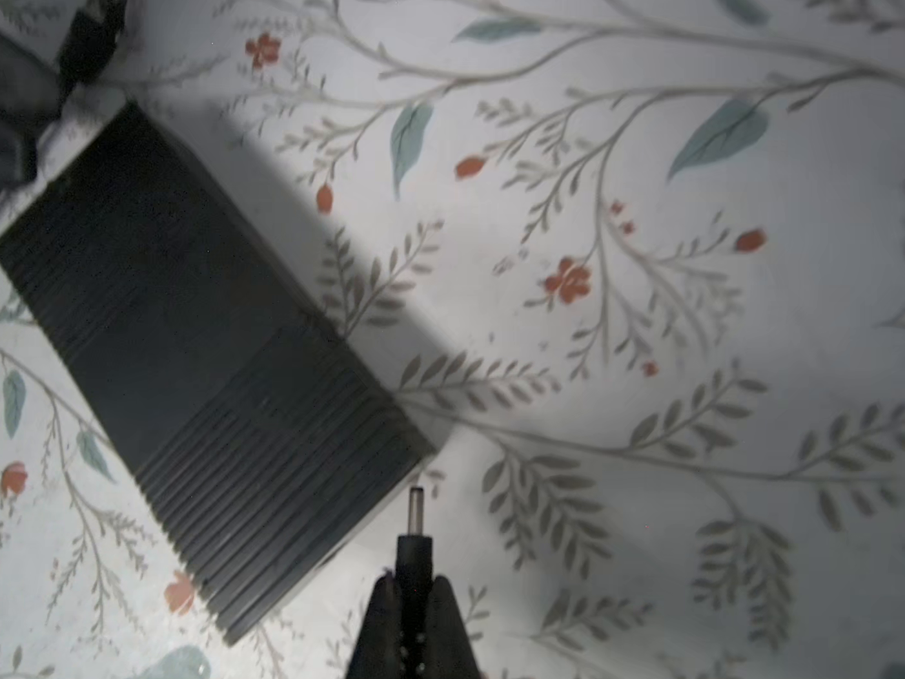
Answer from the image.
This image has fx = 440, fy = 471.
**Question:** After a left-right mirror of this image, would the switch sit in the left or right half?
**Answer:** right

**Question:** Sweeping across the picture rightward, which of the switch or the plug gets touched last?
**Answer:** the plug

